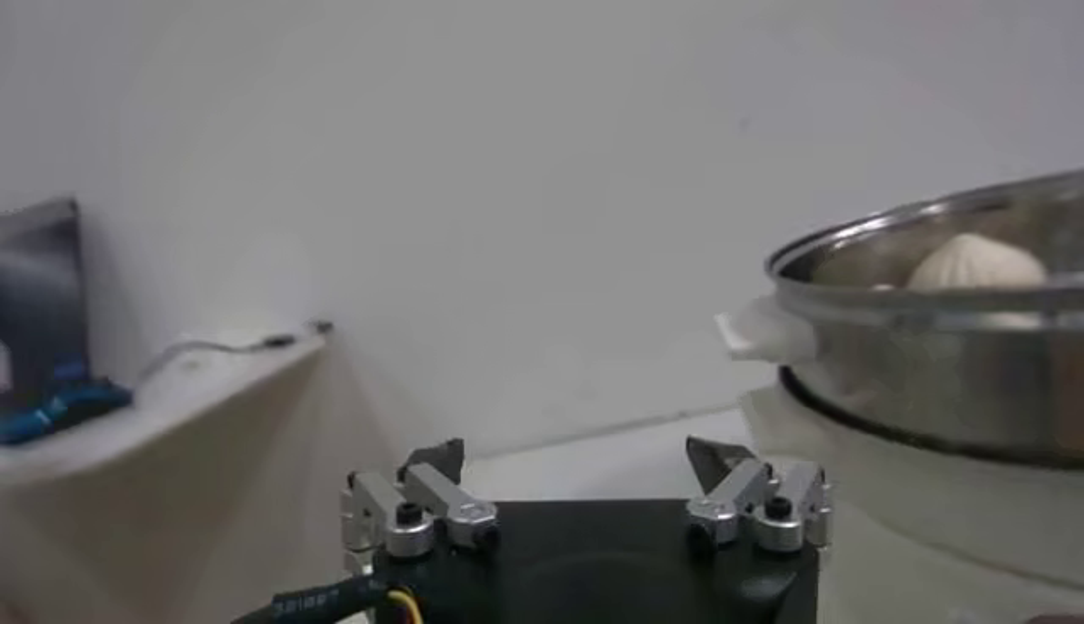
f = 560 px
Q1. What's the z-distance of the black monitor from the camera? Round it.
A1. 70 centimeters.

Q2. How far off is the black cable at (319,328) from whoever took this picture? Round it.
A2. 71 centimeters.

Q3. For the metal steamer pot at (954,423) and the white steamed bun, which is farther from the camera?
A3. The white steamed bun.

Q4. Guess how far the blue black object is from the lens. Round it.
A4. 46 centimeters.

